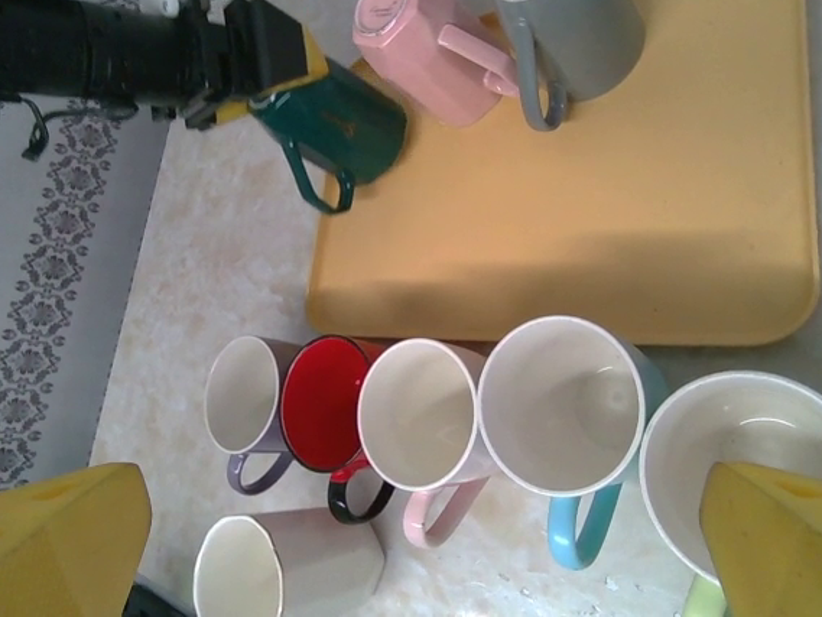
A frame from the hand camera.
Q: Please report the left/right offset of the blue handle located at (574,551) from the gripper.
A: 69 millimetres to the right
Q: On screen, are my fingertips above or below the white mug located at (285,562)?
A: Above
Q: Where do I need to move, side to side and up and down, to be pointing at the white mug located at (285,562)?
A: 81 millimetres to the left; 225 millimetres down
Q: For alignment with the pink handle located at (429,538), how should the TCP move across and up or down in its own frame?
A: 4 millimetres to the right; 192 millimetres down
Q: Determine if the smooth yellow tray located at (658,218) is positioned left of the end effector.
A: No
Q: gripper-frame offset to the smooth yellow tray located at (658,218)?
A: 149 millimetres to the right; 50 millimetres down; 268 millimetres forward
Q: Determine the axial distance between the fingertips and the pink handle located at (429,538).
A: 149 millimetres
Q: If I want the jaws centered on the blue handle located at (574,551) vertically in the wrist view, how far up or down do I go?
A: 152 millimetres down
